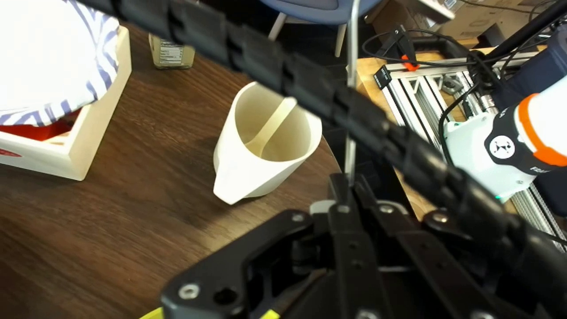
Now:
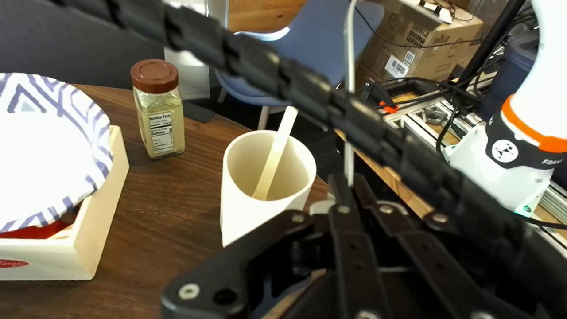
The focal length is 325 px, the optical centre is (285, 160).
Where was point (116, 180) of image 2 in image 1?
[117, 88]
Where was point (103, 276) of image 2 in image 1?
[93, 180]
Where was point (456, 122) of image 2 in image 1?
[468, 99]
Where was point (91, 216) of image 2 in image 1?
[87, 125]
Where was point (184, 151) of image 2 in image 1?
[191, 67]
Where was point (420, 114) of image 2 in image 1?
[437, 79]
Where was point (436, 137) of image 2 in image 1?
[443, 109]
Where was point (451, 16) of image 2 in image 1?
out of view
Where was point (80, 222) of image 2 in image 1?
[77, 131]
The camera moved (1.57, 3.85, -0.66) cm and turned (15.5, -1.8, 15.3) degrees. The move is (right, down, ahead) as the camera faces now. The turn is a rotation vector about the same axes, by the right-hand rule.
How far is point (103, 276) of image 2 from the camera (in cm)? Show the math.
Match in image 1: (93, 180)
Lens distortion: small
Corrected for the turn = (93, 180) rotated by (-15.5, 1.8, -15.3) degrees = (117, 323)
Shift in y = 323 - 276 = 47 px
Pixels from centre = 323 - 160 = 163 px
Depth = (focal length · move down - pixels from centre · move ahead) / shift = (325 · 3.85 - 163 · (-0.66)) / 47 = (1251.25 - (-107.58)) / 47 = 1358.83 / 47 = 28.9 cm
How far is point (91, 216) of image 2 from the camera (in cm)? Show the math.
Match in image 1: (87, 125)
Lens distortion: small
Corrected for the turn = (87, 125) rotated by (-15.5, 1.8, -15.3) degrees = (105, 266)
Shift in y = 266 - 216 = 50 px
Pixels from centre = 266 - 160 = 106 px
Depth = (focal length · move down - pixels from centre · move ahead) / shift = (325 · 3.85 - 106 · (-0.66)) / 50 = (1251.25 - (-69.96)) / 50 = 1321.21 / 50 = 26.4 cm
